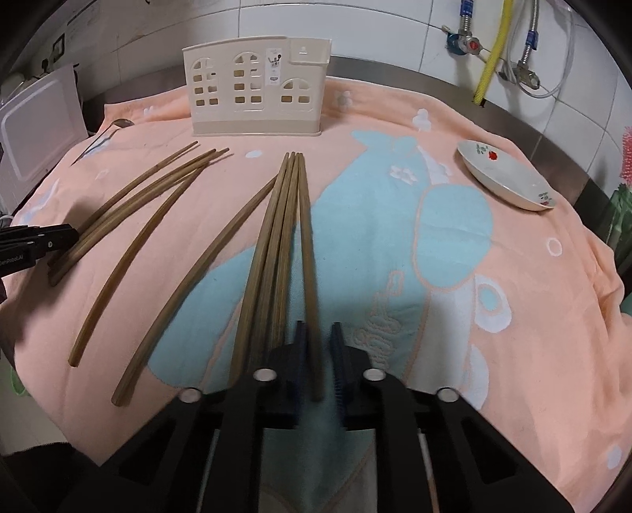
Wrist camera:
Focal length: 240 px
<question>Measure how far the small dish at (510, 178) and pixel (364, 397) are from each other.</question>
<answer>around 434 millimeters</answer>
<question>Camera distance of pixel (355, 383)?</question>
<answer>around 75 millimeters</answer>
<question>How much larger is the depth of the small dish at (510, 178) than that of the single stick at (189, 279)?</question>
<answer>around 153 millimeters</answer>
